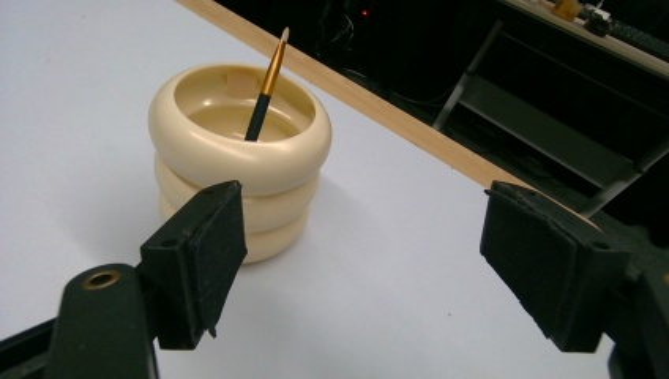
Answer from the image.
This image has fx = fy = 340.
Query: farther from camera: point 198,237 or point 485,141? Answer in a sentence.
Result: Seen from the camera, of point 198,237 and point 485,141 the further one is point 485,141.
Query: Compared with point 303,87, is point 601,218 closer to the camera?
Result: no
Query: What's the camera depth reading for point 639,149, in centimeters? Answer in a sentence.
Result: As far as I can tell, point 639,149 is 134.6 cm from the camera.
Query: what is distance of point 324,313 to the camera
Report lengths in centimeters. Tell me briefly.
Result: Point 324,313 has a depth from the camera of 22.3 cm.
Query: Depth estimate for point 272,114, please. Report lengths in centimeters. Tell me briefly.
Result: Along the camera's viewing axis, point 272,114 is 24.8 cm out.
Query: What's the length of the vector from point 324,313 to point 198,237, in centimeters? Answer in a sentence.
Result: The vector from point 324,313 to point 198,237 has a length of 17.0 cm.
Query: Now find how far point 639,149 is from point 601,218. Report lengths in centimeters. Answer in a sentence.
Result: The actual distance between point 601,218 and point 639,149 is close to 50.7 cm.
